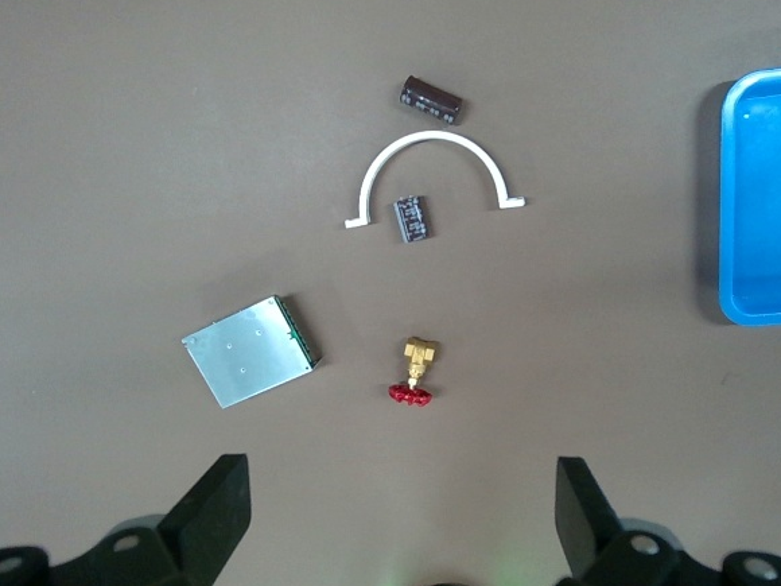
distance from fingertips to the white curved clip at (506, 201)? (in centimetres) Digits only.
43.4
